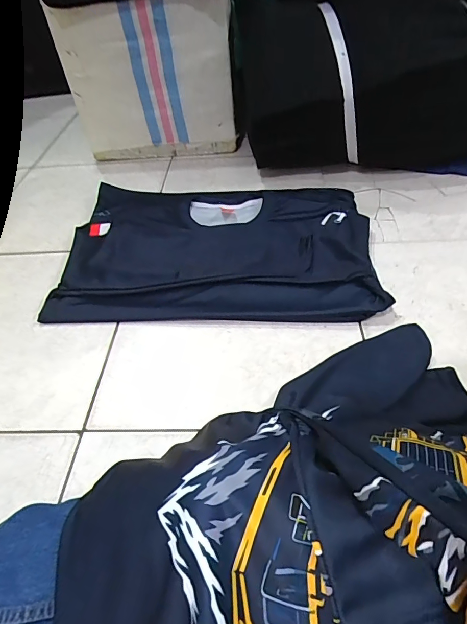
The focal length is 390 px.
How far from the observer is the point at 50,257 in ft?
2.54

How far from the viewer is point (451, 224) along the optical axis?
0.77 meters

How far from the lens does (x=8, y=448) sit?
507mm

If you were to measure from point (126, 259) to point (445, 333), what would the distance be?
0.56 metres

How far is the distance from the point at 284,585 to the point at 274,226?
0.62 metres

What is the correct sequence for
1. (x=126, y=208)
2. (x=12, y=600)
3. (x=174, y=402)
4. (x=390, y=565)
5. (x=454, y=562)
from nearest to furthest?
(x=454, y=562)
(x=390, y=565)
(x=12, y=600)
(x=174, y=402)
(x=126, y=208)

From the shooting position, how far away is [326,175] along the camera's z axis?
3.170 ft

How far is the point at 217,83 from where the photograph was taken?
918mm

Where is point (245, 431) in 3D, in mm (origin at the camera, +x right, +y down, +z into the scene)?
(12, 115, 376)

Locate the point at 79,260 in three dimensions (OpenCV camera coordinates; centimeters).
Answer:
(-28.8, -9.6, 73.1)

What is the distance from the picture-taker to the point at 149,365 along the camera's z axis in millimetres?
598

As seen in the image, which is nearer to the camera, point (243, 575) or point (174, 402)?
point (243, 575)

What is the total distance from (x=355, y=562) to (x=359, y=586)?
0.01m

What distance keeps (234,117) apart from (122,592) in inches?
38.51

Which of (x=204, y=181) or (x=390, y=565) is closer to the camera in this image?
(x=390, y=565)

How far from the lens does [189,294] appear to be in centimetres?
67.4

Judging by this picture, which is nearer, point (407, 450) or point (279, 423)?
point (407, 450)

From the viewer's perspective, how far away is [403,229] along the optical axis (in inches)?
31.41

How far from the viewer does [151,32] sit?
839 mm

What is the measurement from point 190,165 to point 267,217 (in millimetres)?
331

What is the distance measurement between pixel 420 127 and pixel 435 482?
3.015 ft

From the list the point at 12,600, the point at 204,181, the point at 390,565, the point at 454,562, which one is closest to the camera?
the point at 454,562

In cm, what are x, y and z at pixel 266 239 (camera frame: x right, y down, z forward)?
(6.2, -13.8, 73.9)
